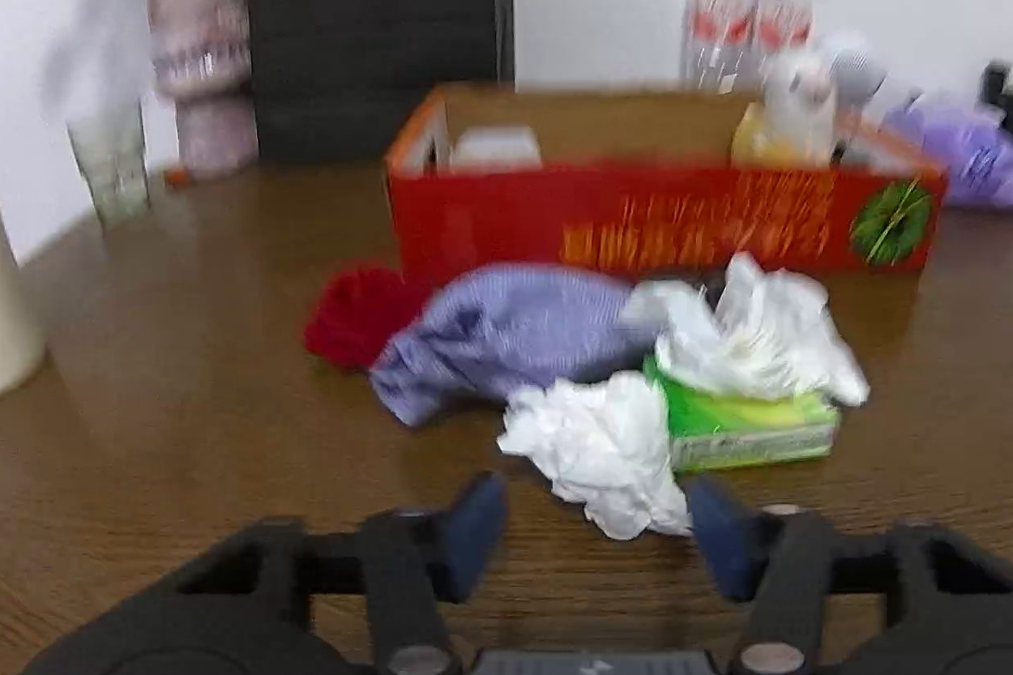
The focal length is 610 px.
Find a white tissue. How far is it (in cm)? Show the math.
Location: (598, 441)
Edges: (582, 386), (599, 528)
Span in pixels = √((599 − 582)² + (528 − 386)²) = 143 px
Actual span ≈ 4.6 cm
Depth = focal length × actual span / span in pixels = 610 × 4.6 / 143 = 19.6 cm
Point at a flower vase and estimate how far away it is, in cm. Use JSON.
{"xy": [197, 2], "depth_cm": 42.1}
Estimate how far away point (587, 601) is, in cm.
16.5
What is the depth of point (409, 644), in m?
0.062
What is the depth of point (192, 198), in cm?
46.7
